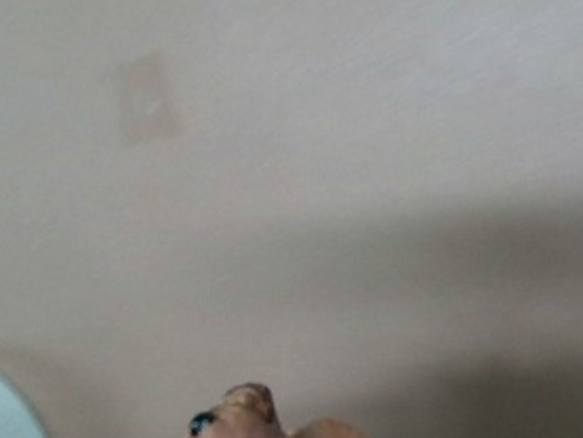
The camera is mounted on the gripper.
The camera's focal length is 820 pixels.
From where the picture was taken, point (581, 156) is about 25.1cm away.
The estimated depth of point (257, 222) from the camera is 28.5cm.
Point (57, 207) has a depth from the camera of 30.6cm.
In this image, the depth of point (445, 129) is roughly 26.2cm.
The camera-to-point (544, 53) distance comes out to 25.0cm.
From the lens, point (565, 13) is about 24.7cm away.
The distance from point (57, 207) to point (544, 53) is 17.8cm.
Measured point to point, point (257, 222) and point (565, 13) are 12.2cm apart.
